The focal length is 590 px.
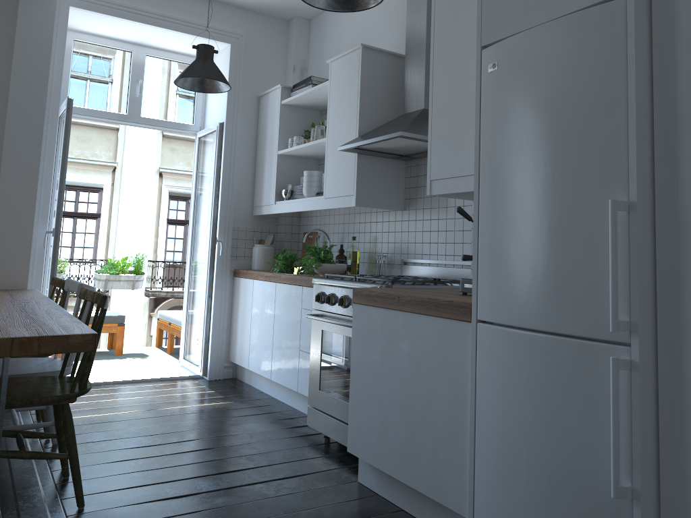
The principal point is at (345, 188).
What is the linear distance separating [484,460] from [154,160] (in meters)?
11.8

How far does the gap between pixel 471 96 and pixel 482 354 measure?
1181 millimetres

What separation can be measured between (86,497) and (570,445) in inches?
75.7

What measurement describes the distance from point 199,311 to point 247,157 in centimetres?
964

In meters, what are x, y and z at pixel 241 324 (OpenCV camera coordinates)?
(-0.81, 1.07, 4.67)

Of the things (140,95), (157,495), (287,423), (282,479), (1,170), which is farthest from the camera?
(140,95)

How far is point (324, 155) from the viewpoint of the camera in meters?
4.68

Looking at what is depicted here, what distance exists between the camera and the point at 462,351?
7.02ft

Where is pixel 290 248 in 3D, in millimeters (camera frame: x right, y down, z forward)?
(-466, 511, 5031)

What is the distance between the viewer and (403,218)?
388 cm

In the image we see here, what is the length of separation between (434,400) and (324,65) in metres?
3.35

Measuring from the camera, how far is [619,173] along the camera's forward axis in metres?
1.68

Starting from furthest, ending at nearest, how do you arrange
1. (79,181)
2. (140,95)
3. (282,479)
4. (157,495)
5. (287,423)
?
1. (79,181)
2. (140,95)
3. (287,423)
4. (282,479)
5. (157,495)

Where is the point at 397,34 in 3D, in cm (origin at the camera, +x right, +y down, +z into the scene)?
(36, -107, 413)

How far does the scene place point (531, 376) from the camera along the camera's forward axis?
184 centimetres

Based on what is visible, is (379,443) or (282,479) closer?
(379,443)

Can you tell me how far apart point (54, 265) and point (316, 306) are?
1.98 metres

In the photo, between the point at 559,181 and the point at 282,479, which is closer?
the point at 559,181

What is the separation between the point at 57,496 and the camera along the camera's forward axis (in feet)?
7.94

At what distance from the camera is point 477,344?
208 centimetres

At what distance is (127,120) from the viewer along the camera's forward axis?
4.99 meters

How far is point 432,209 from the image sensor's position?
3.64 meters

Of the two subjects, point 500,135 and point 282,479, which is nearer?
point 500,135
